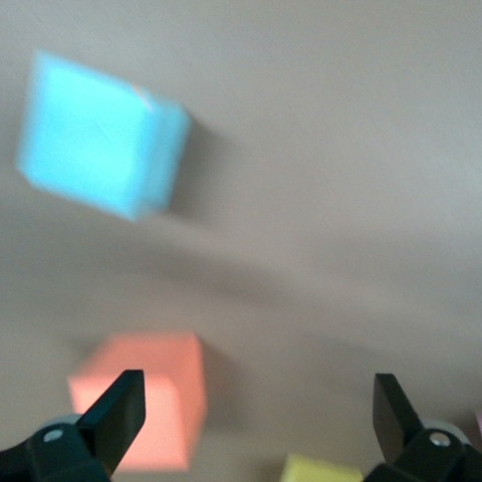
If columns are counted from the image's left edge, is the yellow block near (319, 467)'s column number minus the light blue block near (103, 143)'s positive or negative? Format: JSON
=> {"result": "positive"}
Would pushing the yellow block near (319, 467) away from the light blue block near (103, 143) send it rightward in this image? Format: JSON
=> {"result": "yes"}
